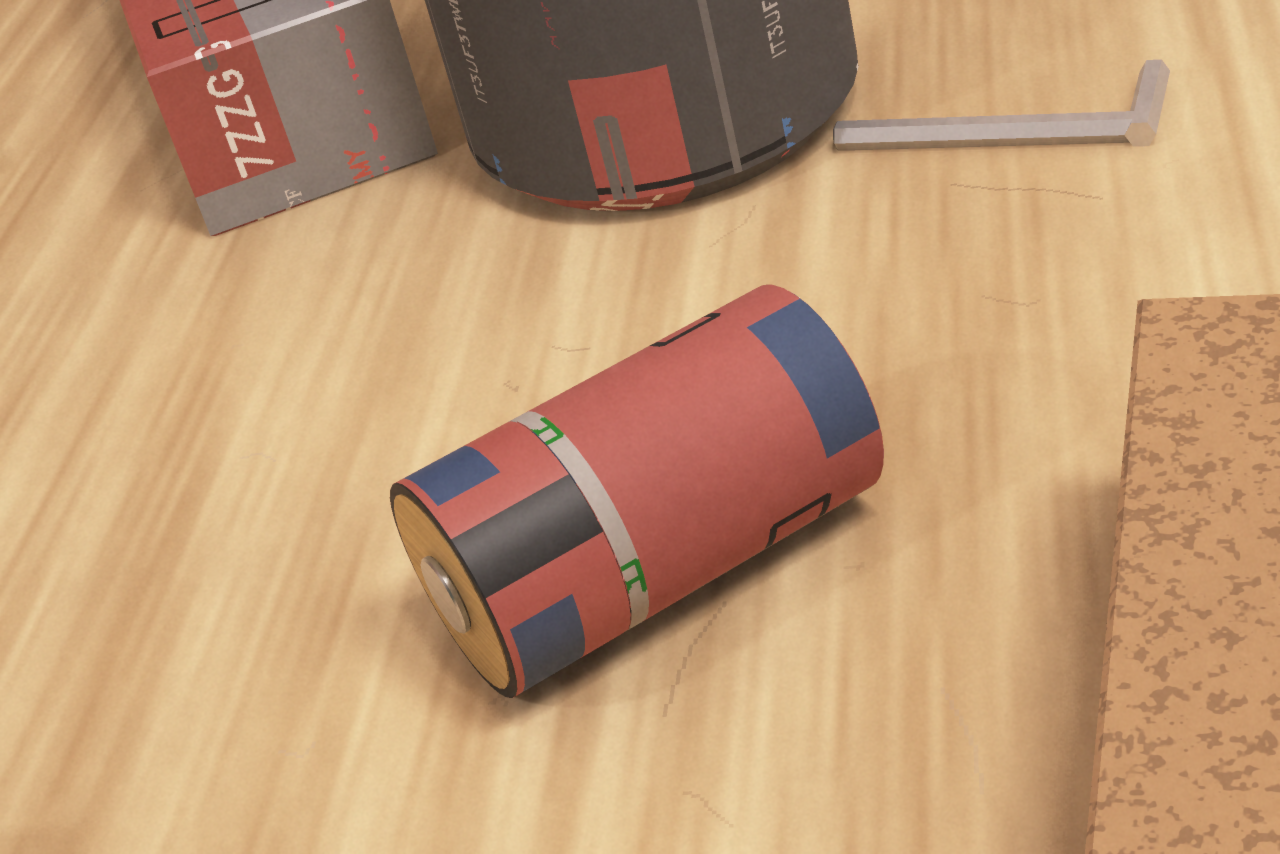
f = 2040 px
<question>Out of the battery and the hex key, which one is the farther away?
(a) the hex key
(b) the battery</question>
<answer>a</answer>
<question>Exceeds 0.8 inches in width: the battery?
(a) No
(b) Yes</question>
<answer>b</answer>
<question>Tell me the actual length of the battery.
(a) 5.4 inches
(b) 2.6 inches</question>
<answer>b</answer>
